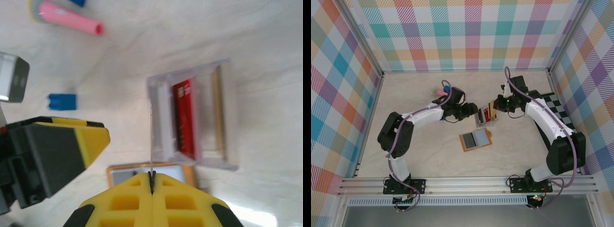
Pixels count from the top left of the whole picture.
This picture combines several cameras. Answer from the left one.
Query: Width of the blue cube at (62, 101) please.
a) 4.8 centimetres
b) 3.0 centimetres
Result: b)
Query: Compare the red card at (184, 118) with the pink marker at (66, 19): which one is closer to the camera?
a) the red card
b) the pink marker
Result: a)
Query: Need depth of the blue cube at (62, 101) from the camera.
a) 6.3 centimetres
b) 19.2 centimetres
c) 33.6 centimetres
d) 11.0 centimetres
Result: c)
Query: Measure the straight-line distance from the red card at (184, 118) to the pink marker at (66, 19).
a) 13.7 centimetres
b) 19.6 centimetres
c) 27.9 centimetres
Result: c)
